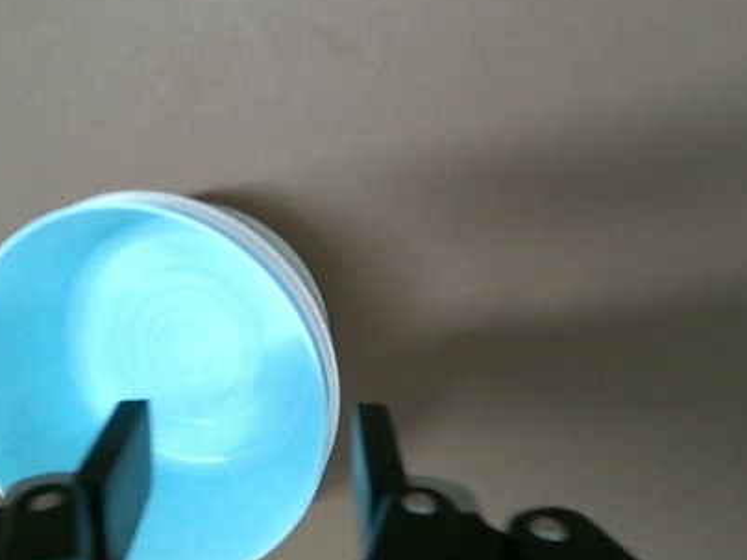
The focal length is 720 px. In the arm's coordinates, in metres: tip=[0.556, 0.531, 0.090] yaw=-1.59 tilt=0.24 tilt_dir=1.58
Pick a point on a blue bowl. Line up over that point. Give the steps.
Blue bowl: pixel (159, 298)
Going straight down, the gripper lands at: (333, 317)
Error right in the picture ≈ -0.057 m
Error up in the picture ≈ 0.009 m
Picture right, in the arm's axes = (cos(yaw), sin(yaw)) = (cos(-1.59), sin(-1.59)) = (-0.019, -1.000)
Picture up, in the arm's axes = (-sin(yaw), cos(yaw)) = (1.000, -0.019)
Move = error right · picture right + error up · picture up = -0.057 · (-0.019, -1.000) + 0.009 · (1.000, -0.019) = (0.010, 0.057) m
New position = tip + move = (0.556, 0.531) + (0.010, 0.057) = (0.566, 0.588) m
Distance to move = √(0.010² + 0.057²) = 0.058 m
Lined up before the move (within 0.02 m)? 0.058 ≥ 0.02, so no
